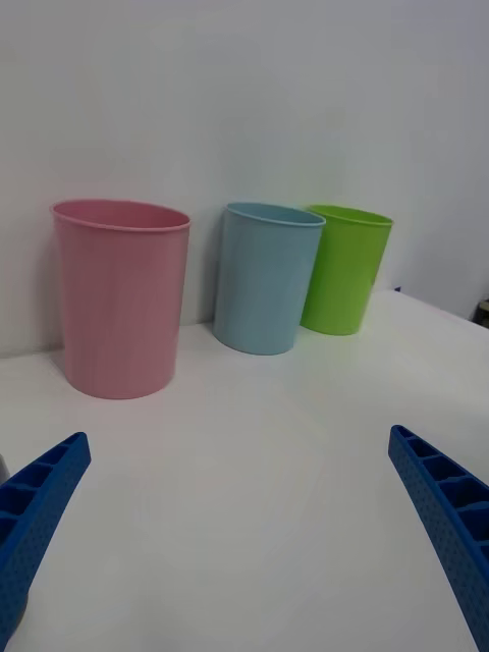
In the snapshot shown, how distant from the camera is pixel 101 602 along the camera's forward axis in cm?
28.5

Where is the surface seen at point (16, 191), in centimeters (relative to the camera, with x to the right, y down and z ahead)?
(-27.6, -16.7, 48.4)

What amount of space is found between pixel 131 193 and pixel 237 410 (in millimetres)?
339

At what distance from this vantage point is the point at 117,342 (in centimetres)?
47.6

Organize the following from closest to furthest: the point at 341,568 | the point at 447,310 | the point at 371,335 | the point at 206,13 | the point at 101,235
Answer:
the point at 341,568 < the point at 101,235 < the point at 206,13 < the point at 371,335 < the point at 447,310

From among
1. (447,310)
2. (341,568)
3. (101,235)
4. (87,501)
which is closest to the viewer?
(341,568)

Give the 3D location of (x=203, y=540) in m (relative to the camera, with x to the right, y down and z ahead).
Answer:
(-0.034, 0.181, 0.340)

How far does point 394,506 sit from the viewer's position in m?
0.395

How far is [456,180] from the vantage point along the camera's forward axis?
1059mm

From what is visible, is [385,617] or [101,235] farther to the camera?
[101,235]

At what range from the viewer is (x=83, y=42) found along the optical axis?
462 millimetres

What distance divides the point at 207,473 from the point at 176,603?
0.440 ft

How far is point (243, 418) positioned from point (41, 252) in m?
0.345

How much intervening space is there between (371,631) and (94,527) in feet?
0.762

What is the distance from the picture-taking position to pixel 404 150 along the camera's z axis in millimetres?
880

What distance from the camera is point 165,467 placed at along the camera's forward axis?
0.416m

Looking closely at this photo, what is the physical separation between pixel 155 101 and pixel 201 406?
0.414 meters

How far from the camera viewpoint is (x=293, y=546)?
34.2cm

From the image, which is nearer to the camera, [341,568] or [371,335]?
[341,568]

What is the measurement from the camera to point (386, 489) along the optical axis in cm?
41.6

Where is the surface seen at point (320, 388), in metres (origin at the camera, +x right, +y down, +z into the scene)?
(0.116, 0.090, 0.598)

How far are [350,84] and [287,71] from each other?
0.497ft
